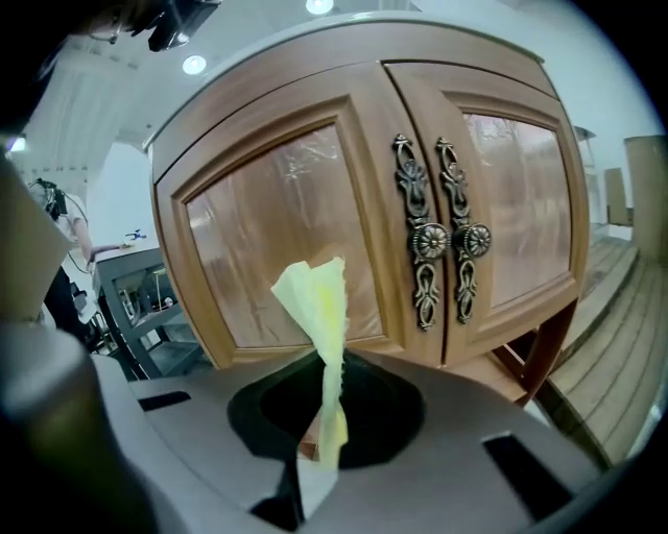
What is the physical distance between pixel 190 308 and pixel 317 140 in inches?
8.54

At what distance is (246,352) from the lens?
0.151 metres

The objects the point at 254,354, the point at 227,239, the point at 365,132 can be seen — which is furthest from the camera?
the point at 254,354

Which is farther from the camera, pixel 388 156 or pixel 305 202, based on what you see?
pixel 305 202

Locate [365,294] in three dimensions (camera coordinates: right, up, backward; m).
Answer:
(0.024, -0.020, -0.114)

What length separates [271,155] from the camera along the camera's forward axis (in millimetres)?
102

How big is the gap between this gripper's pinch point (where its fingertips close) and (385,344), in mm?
52

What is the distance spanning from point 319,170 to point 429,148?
0.248ft

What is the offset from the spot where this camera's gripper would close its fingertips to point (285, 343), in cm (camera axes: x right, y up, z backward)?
(-3.9, -2.0, -3.3)

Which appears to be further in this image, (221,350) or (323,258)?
(221,350)

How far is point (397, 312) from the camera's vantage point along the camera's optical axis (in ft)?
0.362

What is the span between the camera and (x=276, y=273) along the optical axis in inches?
4.91

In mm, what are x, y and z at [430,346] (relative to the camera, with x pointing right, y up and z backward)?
(80, -66, -111)

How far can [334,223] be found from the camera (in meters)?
0.107

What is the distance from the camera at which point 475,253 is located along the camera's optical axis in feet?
0.281

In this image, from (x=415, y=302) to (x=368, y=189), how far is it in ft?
0.279

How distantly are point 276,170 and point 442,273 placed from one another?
142 millimetres

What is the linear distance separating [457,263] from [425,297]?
0.110ft

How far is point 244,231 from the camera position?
4.76 inches

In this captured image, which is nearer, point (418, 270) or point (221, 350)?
point (418, 270)

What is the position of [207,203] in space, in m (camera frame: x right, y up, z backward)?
(-0.121, 0.062, -0.121)

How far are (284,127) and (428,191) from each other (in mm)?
113

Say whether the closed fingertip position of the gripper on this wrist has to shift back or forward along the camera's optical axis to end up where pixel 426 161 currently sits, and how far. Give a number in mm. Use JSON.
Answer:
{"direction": "back", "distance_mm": 25}

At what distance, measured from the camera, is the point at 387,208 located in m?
0.095

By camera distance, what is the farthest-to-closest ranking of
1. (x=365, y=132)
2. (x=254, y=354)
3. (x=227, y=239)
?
1. (x=254, y=354)
2. (x=227, y=239)
3. (x=365, y=132)

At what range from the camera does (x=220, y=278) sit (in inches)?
5.38

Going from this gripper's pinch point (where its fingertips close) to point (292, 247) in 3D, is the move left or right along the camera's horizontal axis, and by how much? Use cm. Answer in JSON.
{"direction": "left", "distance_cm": 2.4}
